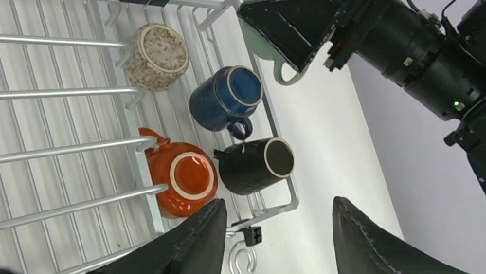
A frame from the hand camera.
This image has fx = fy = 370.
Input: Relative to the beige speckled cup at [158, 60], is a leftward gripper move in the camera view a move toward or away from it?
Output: Toward.
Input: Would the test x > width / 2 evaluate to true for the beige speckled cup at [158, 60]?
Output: No.
